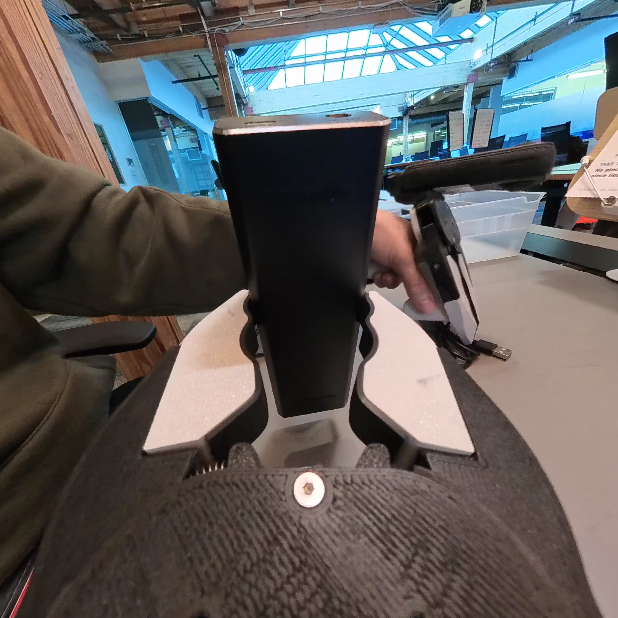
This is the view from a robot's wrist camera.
range to the point at (149,412) (cm): 6.8
range to the point at (194,21) (cm): 378.8
range to the point at (140,90) (cm): 415.3
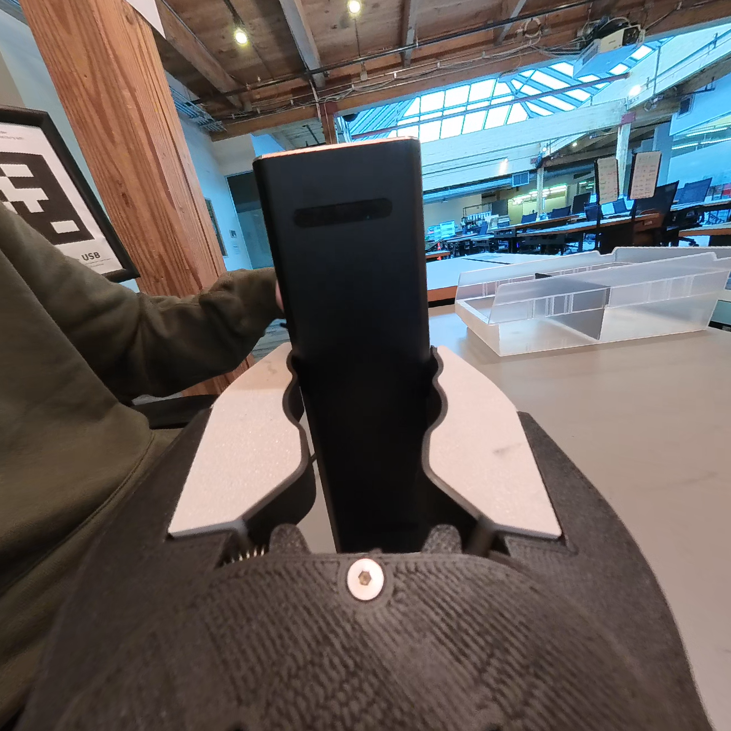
range to the point at (562,442) (cm): 24.9
range to the point at (150,260) (cm): 78.3
range to the point at (14,305) (cm): 23.1
